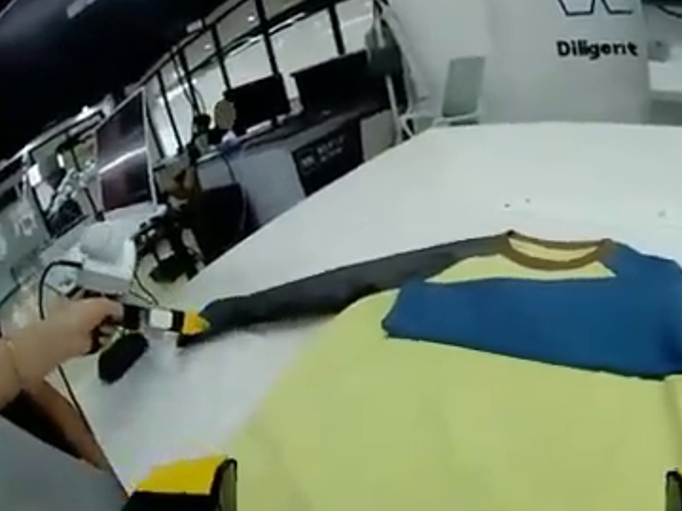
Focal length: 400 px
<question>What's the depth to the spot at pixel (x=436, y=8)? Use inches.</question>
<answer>86.4 inches, roughly.</answer>
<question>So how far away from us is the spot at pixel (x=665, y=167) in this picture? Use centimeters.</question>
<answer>Its depth is about 52.4 centimeters.</answer>
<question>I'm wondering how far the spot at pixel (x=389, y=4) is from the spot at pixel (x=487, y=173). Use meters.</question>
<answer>It comes to 2.209 meters.</answer>
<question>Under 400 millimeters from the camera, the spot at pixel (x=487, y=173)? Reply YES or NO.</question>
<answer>NO</answer>
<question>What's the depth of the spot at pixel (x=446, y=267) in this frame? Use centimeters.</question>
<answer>About 44.6 centimeters.</answer>
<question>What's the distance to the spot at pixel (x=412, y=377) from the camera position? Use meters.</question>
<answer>Around 0.318 meters.</answer>
